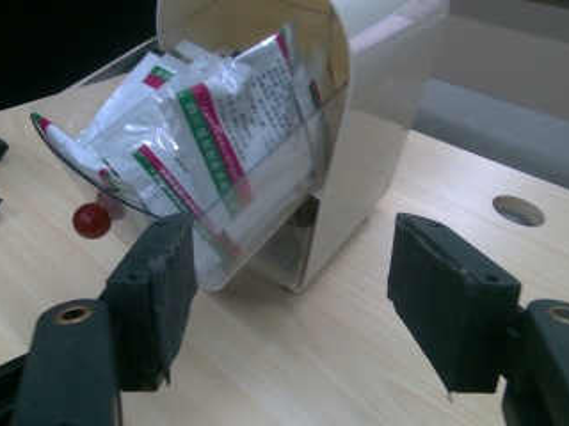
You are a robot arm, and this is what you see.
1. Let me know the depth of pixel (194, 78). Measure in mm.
About 179 millimeters.
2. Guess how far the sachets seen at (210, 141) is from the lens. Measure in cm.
About 15.2 centimeters.
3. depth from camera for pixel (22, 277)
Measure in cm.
About 27.7 centimeters.
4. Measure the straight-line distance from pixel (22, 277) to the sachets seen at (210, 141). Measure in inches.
About 8.8 inches.
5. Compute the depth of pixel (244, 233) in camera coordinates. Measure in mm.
About 181 millimeters.
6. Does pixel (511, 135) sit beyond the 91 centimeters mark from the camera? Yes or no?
Yes.
